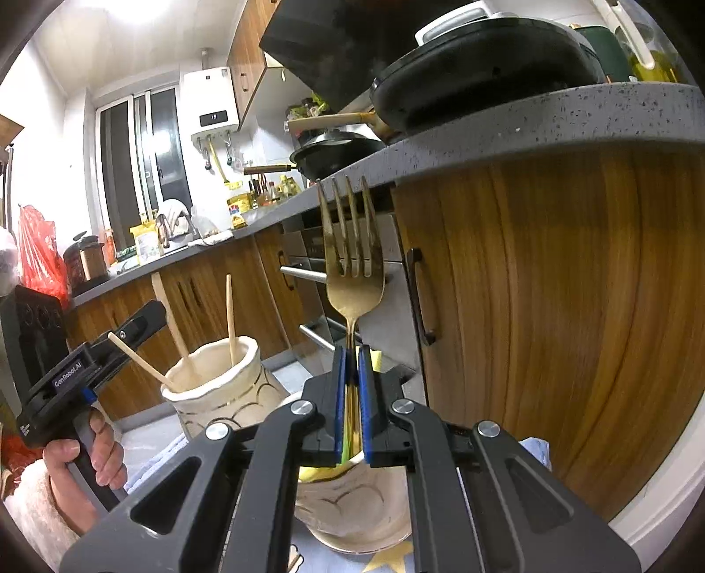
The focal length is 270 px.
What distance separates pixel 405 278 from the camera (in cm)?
41.6

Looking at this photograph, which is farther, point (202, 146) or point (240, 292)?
point (202, 146)

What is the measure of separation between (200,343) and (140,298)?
0.388 m

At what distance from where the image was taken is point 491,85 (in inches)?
6.35

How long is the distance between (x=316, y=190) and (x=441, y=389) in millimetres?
433

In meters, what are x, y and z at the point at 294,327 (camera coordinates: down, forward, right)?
(0.178, 1.232, -0.256)

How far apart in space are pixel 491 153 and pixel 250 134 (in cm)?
191.7

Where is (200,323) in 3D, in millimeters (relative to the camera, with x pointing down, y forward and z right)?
(171, 1197, -741)

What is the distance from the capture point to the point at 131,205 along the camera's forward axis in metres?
1.423

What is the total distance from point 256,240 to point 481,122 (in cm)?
123.8

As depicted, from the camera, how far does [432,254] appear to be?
1.142ft

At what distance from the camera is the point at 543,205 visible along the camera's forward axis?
0.194m

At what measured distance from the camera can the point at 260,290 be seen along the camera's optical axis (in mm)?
1346

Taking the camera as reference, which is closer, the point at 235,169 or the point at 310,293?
the point at 310,293

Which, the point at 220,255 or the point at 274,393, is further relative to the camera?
the point at 220,255

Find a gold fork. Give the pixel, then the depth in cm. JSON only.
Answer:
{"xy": [353, 265], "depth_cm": 14.1}

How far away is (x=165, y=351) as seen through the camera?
3.643 feet

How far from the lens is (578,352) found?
0.199 meters
